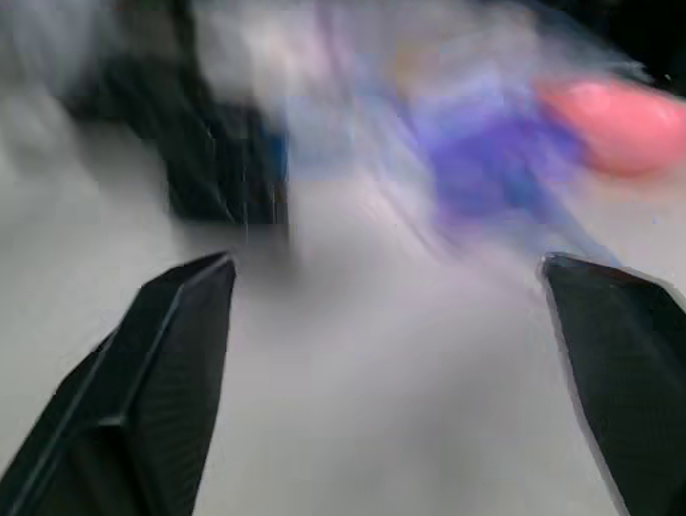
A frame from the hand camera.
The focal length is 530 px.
(1) I want to know how far the spot at (x=632, y=488) is from the camera.
Solution: 7.3 centimetres.
(2) Estimate the distance between the camera and the spot at (x=681, y=491).
Solution: 6.4 centimetres.
(3) Which is nearer in depth, the spot at (x=534, y=204) or the spot at (x=147, y=363)?
Solution: The spot at (x=147, y=363).
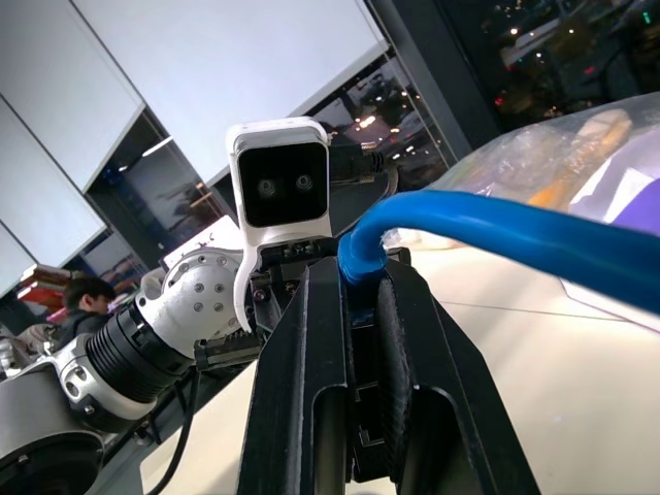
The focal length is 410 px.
(4) I want to know how far the spot at (x=84, y=394) is from the camera.
Solution: 23.5 centimetres.
(5) Estimate the distance between the camera and the spot at (x=105, y=341).
Solution: 24.4 centimetres.
(6) Which is nearer in depth, the spot at (x=317, y=251) or the spot at (x=561, y=206)?
Solution: The spot at (x=317, y=251).
